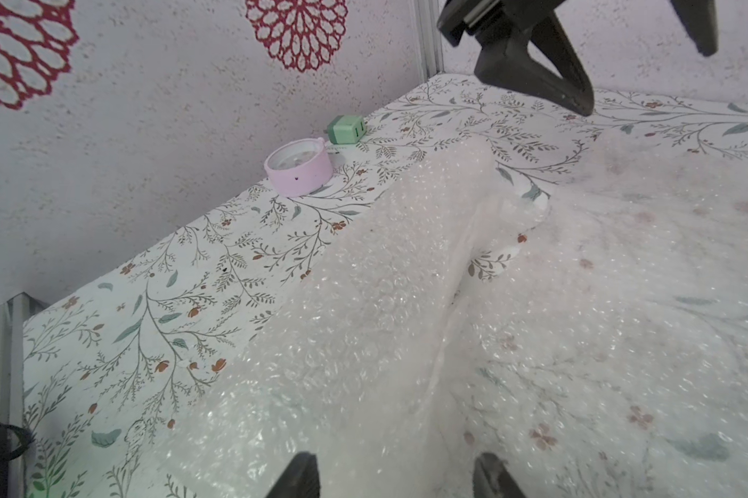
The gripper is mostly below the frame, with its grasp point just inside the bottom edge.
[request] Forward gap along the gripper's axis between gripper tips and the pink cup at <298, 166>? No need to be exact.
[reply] 16 inches
